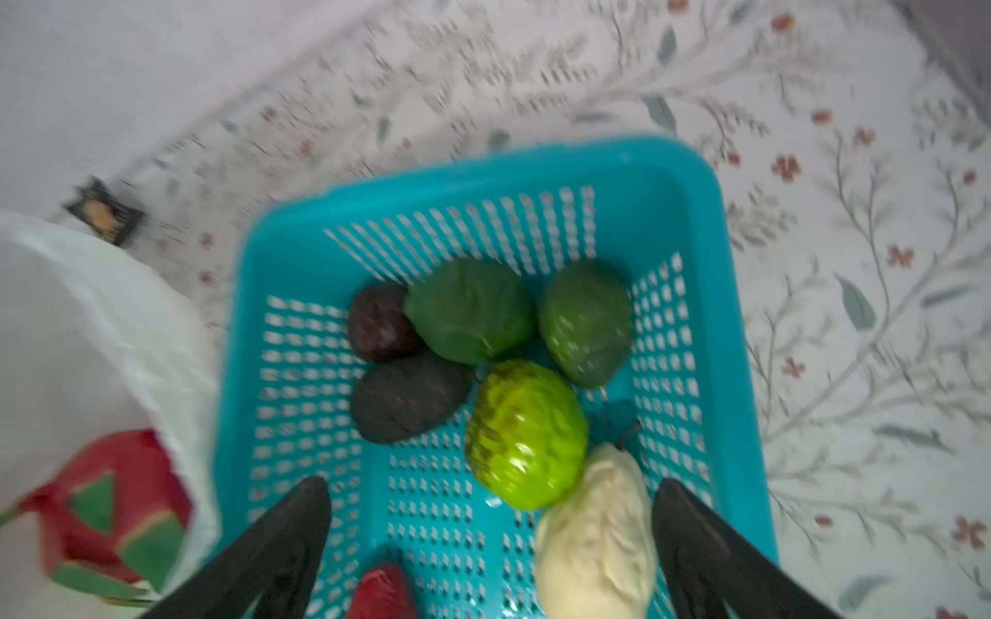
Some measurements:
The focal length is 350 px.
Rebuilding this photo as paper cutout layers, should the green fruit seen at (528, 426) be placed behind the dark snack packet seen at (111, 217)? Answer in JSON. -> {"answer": "no"}
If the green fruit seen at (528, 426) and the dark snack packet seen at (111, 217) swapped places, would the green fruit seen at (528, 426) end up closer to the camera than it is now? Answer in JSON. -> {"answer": "no"}
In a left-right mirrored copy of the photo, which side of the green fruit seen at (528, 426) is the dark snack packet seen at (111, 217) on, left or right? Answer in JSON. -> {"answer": "right"}
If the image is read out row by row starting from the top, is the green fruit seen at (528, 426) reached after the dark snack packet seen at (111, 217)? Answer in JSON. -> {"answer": "yes"}
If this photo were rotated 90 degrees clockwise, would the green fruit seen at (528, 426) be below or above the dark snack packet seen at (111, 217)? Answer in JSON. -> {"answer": "below"}
